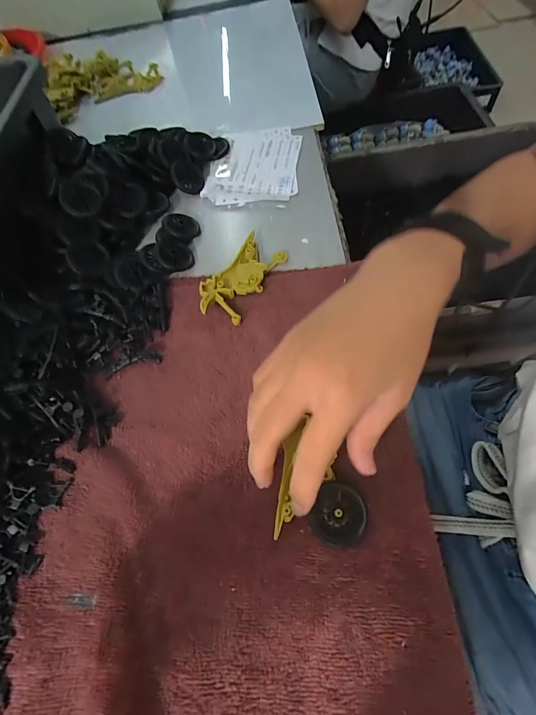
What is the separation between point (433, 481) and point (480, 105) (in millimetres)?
1865

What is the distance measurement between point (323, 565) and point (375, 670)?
0.055 metres

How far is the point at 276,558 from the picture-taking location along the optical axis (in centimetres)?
21.9

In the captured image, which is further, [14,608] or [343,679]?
[14,608]

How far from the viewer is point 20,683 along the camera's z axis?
203mm

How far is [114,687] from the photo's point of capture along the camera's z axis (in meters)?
0.187

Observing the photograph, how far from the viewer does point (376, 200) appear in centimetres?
63.8

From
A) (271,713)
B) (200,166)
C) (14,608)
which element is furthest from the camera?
(200,166)

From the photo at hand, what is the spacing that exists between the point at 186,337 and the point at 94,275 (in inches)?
4.48

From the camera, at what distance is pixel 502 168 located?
0.271 m

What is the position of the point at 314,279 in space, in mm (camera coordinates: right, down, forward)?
(43, -72, 313)

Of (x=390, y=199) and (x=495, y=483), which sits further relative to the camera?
(x=390, y=199)

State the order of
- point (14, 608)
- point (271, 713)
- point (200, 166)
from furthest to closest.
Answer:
point (200, 166) > point (14, 608) > point (271, 713)

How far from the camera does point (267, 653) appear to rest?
0.647 ft

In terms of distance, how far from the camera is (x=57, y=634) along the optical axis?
0.212 m

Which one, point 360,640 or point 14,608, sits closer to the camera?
point 360,640

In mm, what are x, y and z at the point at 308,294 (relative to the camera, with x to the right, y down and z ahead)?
(36, -57, 308)

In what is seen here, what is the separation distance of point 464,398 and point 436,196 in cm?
42.7

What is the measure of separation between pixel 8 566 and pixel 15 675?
6.1cm

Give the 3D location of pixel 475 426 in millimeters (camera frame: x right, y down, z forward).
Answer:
(230, 76, 377)

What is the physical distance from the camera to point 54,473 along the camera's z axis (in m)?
0.261

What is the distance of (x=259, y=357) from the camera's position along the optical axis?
285mm

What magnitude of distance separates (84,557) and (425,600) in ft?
0.714
